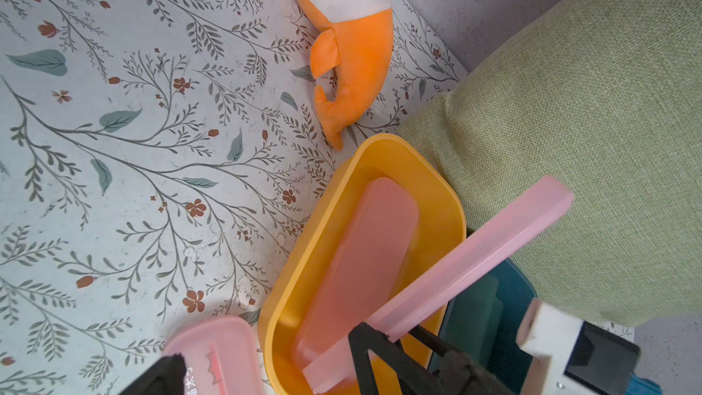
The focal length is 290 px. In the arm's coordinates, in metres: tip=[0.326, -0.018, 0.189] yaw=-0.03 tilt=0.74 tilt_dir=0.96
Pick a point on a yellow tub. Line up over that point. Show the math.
Yellow tub: at (385, 155)
Spot straight below the gripper: (229, 295)
Error right in the picture ≈ 0.145 m
Error up in the picture ≈ 0.129 m
Picture right, in the arm's axes = (cos(yaw), sin(yaw)) = (cos(-0.03), sin(-0.03)) = (1.000, -0.030)
Picture up, in the arm's axes = (-sin(yaw), cos(yaw)) = (0.030, 1.000)
Move = error right · picture right + error up · picture up = 0.145 · (1.000, -0.030) + 0.129 · (0.030, 1.000) = (0.149, 0.125) m
Goal = tip + move = (0.326, -0.018) + (0.149, 0.125) = (0.475, 0.107) m
Distance to move = √(0.149² + 0.125²) = 0.194 m
Already lined up (within 0.02 m)? 0.194 ≥ 0.02, so no
